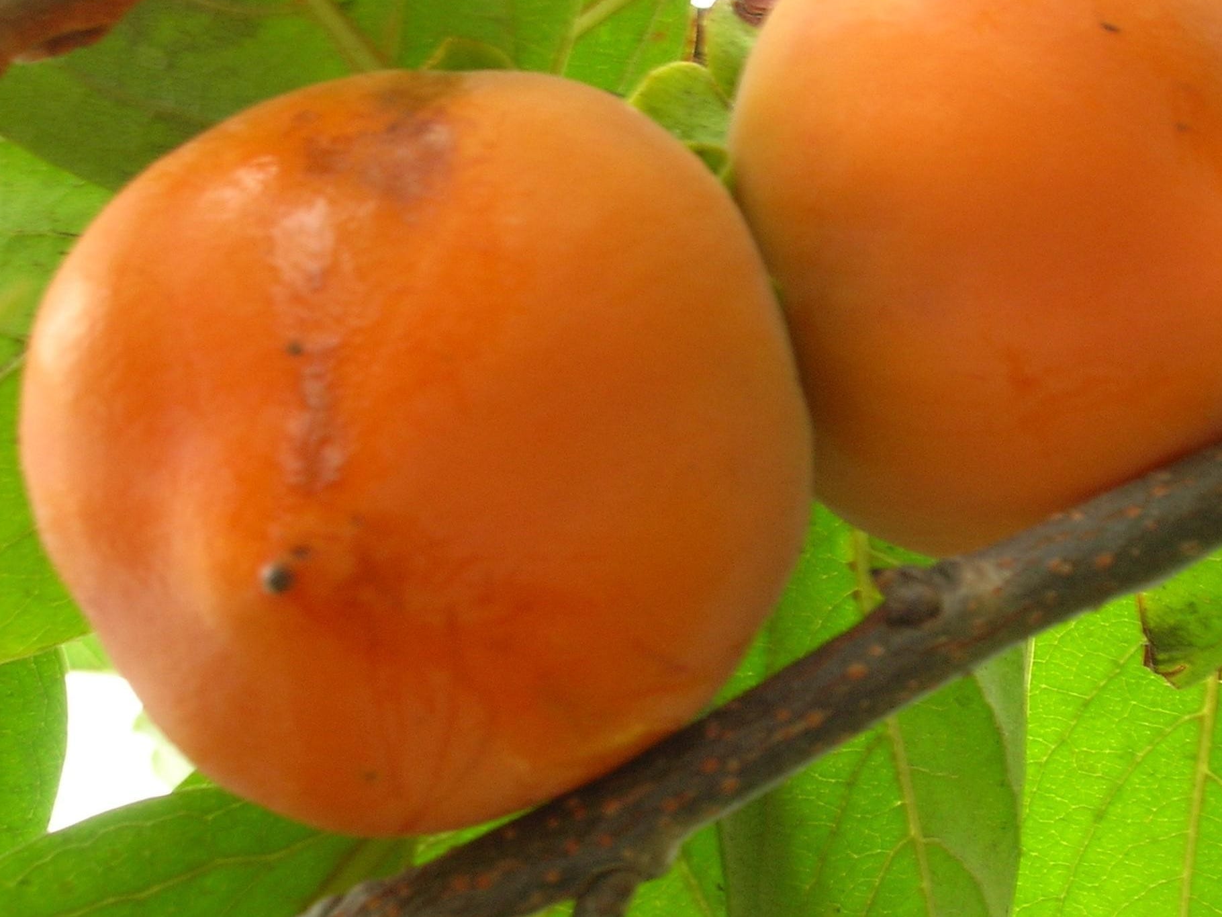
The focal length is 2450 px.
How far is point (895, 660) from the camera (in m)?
0.218
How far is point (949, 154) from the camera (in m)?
0.221
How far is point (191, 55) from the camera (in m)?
0.243
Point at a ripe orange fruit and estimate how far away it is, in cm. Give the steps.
Location: (419, 442)
Endpoints: (39, 513), (794, 377)
Apparent size = √((794 − 39)² + (513 − 377)²) = 767 px
Real size ≈ 6.4 cm
Distance from the camera = focal length × real size ÷ apparent size = 2450 × 6.4 ÷ 767 = 20.4 cm
